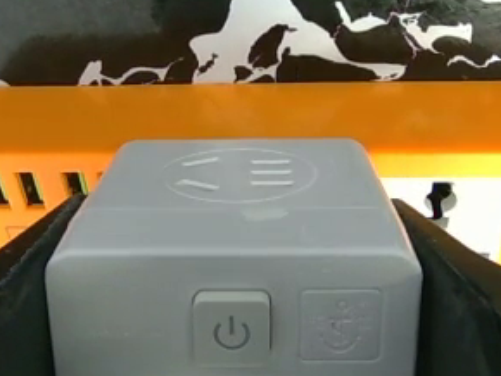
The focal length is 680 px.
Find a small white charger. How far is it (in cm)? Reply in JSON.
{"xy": [234, 282], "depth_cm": 9.7}
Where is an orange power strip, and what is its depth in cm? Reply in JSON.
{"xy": [30, 147], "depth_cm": 16.8}
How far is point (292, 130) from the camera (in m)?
0.165
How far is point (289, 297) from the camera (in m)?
0.098
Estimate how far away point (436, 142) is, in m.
0.158
